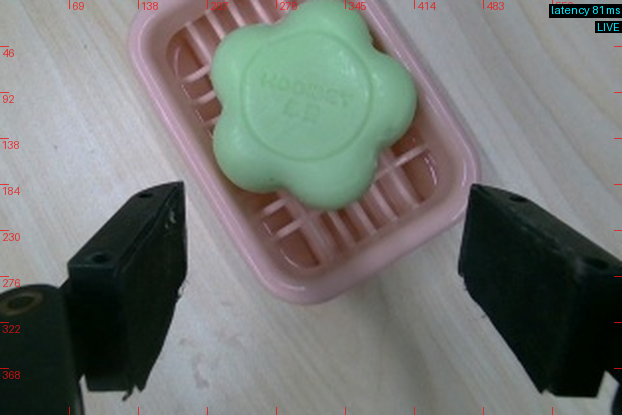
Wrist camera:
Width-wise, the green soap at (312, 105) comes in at 2.4 inches.
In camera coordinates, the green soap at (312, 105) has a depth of 4.9 inches.
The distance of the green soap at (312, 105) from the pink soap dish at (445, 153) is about 2.0 inches.
